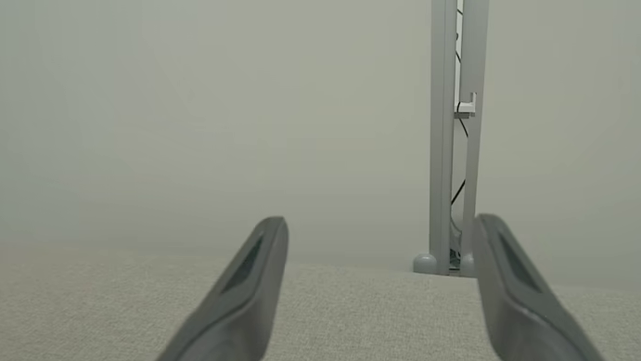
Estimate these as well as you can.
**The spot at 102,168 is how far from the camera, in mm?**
799 mm

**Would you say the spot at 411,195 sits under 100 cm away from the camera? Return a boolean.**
True

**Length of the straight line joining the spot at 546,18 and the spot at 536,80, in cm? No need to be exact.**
8 cm

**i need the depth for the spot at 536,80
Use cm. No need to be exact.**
58 cm

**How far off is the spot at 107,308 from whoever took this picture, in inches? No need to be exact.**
17 in

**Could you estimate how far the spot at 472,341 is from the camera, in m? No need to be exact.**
0.33 m

